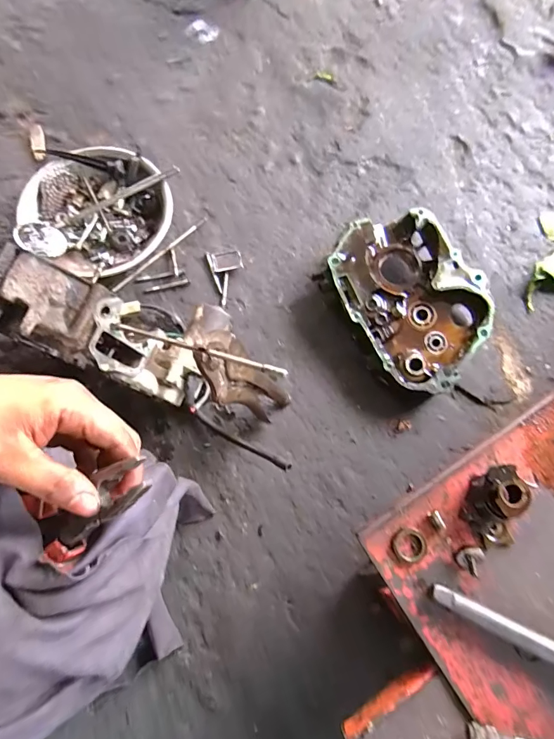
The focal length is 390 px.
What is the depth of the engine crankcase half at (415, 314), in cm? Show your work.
Endpoints: (340, 235), (460, 373)
Actual size ≈ 25.0 cm
Size in pixels = sqrt((460 - 340)^2 + (373 - 235)^2) = 183 px
Depth = focal length * actual size / size in pixels = 390 * 25.0 / 183 = 53.3 cm
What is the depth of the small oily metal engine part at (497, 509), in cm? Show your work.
Endpoints: (496, 465), (495, 547)
Actual size ≈ 6.6 cm
Size in pixels = sqrt((496 - 495)^2 + (547 - 465)^2) = 82 px
Depth = focal length * actual size / size in pixels = 390 * 6.6 / 82 = 31.4 cm
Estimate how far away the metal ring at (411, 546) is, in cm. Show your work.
Endpoints: (390, 545), (427, 546)
Actual size ≈ 3.0 cm
Size in pixels = sqrt((427 - 390)^2 + (546 - 545)^2) = 37 px
Depth = focal length * actual size / size in pixels = 390 * 3.0 / 37 = 31.6 cm
